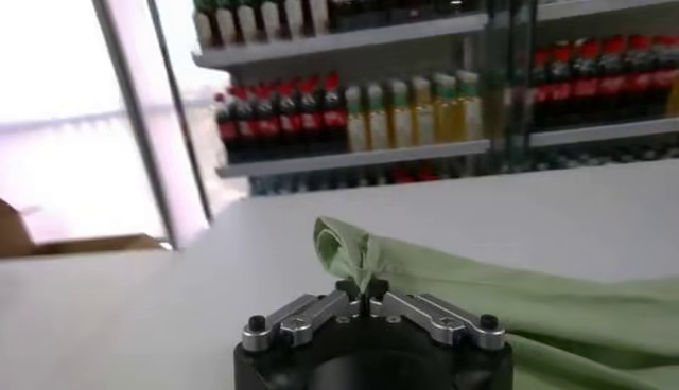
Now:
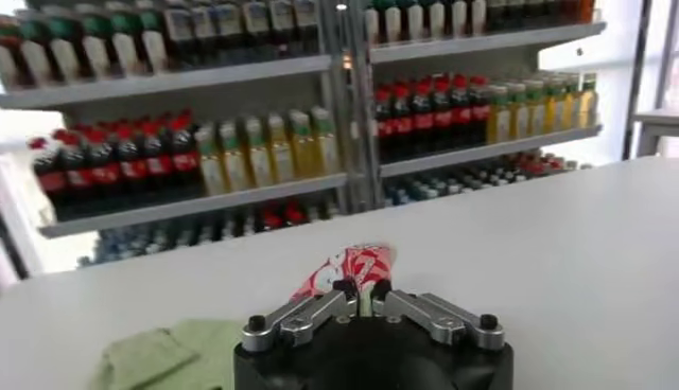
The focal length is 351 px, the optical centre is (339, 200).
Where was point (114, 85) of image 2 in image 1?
[281, 46]
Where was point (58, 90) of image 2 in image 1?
[238, 51]
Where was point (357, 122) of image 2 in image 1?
[510, 86]
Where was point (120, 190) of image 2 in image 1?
[277, 141]
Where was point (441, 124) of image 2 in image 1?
[607, 92]
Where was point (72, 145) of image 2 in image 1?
[244, 100]
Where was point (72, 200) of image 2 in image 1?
[240, 148]
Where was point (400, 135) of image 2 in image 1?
[555, 102]
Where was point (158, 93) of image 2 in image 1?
[309, 56]
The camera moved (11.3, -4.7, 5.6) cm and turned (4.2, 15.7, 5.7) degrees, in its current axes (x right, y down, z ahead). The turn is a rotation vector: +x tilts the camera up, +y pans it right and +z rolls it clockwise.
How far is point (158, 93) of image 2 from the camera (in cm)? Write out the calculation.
Match in image 1: (309, 56)
Lens distortion: small
Corrected for the turn = (309, 56) rotated by (-4.2, -15.7, -5.7) degrees = (196, 85)
Parallax in x = 196 − 158 = 38 px
Pixels from centre = 196 − 339 = -143 px
Depth = (focal length × move right − pixels from centre × move ahead) / parallax = (351 × 11.3 − (-143) × 5.6) / 38 = (3966.3 − (-800.8)) / 38 = 4767.1 / 38 = 125.5 cm
